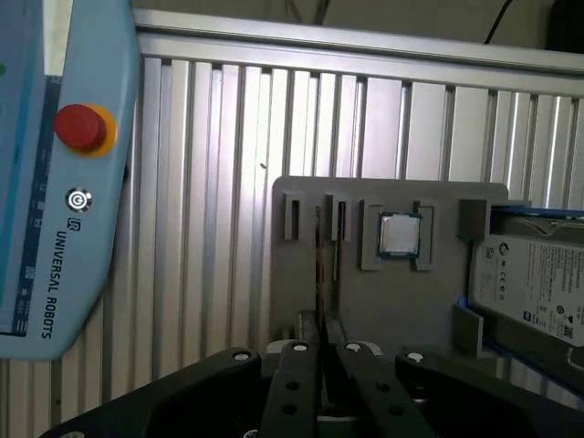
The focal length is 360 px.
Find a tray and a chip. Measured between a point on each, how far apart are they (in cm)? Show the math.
Tray: at (301, 195), depth ≈ 27.4 cm
Chip: at (401, 235), depth ≈ 29.4 cm
Difference across the image ≈ 8.7 cm
Depth difference = 29.4 − 27.4 = 2.0 cm
Distance = √(difference across the image² + depth difference²) = √(8.7² + 2.0²) = 8.9 cm
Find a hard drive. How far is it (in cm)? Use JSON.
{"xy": [534, 275], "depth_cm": 24.0}
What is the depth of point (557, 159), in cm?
32.4
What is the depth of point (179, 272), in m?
0.30
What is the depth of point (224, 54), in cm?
28.7
